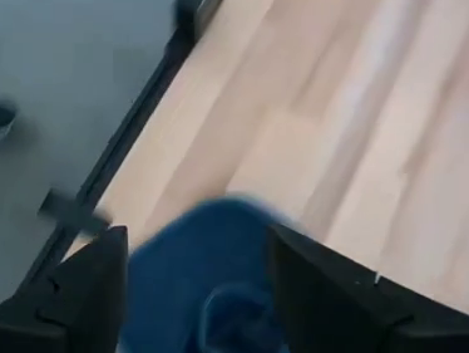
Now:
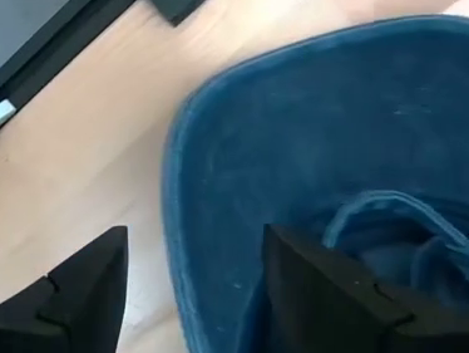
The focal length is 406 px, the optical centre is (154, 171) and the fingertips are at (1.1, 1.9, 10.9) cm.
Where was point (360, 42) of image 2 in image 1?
[195, 216]
